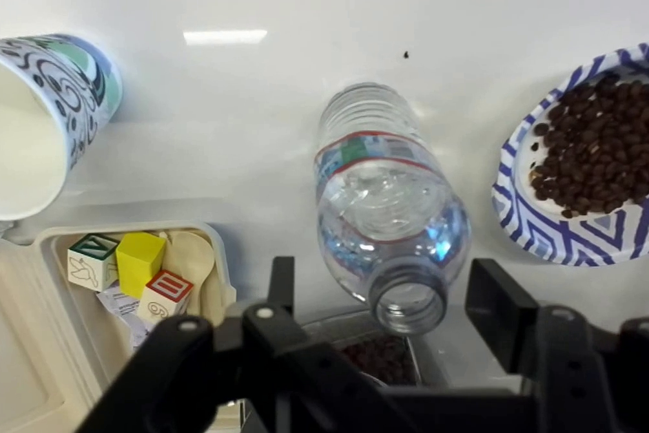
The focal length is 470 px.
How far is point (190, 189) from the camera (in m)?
0.350
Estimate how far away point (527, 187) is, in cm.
33.6
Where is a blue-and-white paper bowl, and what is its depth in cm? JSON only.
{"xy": [606, 242], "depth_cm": 32.9}
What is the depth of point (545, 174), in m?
0.330
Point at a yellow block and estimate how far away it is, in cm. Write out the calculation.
Position in the image: (139, 254)
Opposite edges: (116, 259), (159, 270)
Size in pixels = √((159 - 116)² + (270 - 259)²) = 44 px
True size ≈ 3.2 cm
Depth = focal length × true size / size in pixels = 470 × 3.2 / 44 = 34.2 cm
